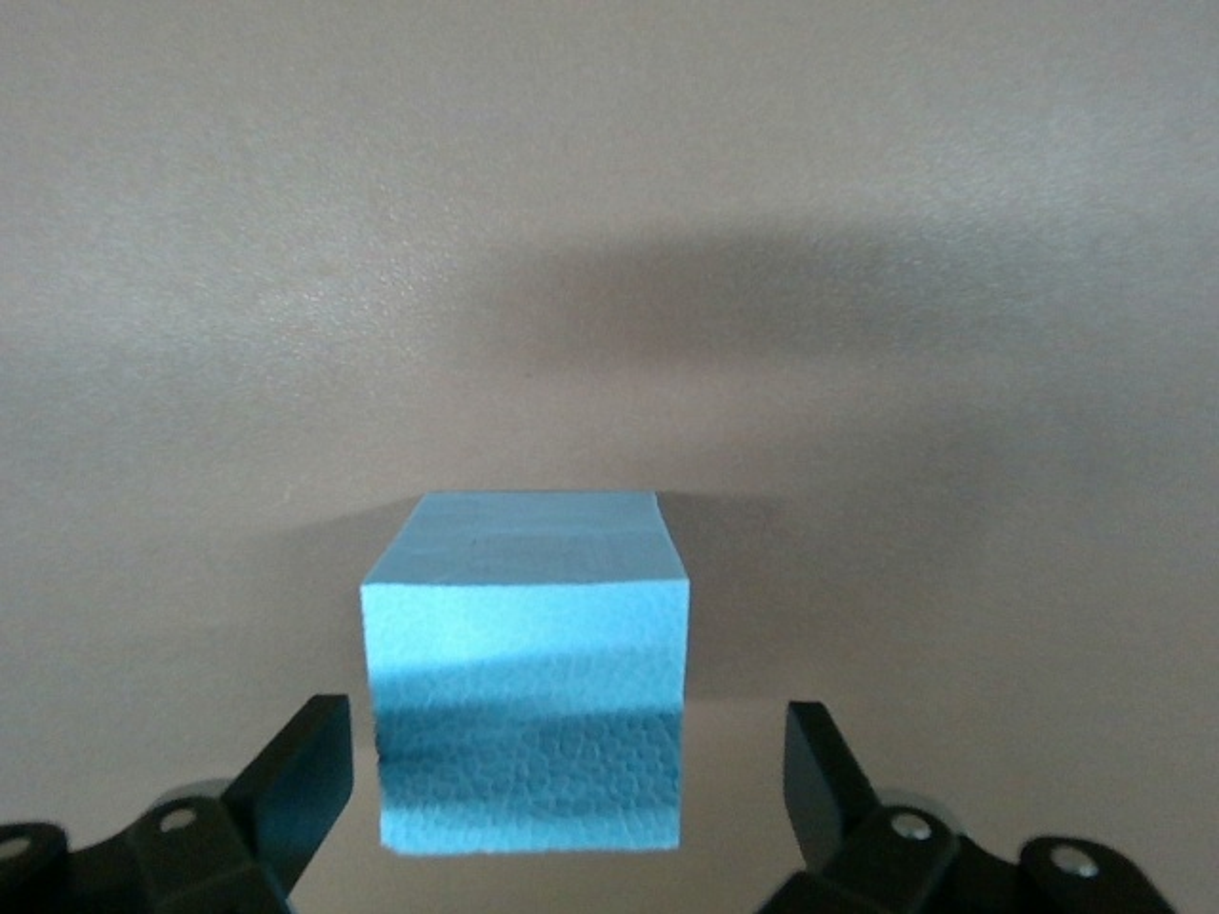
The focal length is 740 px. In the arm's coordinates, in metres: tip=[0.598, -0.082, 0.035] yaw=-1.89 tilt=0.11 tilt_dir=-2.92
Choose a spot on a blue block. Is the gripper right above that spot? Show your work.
Blue block: at (524, 667)
Going straight down, the gripper lands at: (569, 744)
Gap right in the picture ~ -0.008 m
Gap up in the picture ~ 0.030 m
Picture right, in the arm's axes = (cos(yaw), sin(yaw)) = (cos(-1.89), sin(-1.89)) = (-0.314, -0.949)
Picture up, in the arm's axes = (-sin(yaw), cos(yaw)) = (0.949, -0.314)
Move = gap right * picture right + gap up * picture up = -0.008 * (-0.314, -0.949) + 0.030 * (0.949, -0.314) = (0.031, -0.002) m
New position = tip + move = (0.598, -0.082) + (0.031, -0.002) = (0.629, -0.084) m
Length of the move = sqrt(0.031**2 + (-0.002)**2) = 0.031 m
Lined up (within 0.02 m)? 0.031 >= 0.02, so no
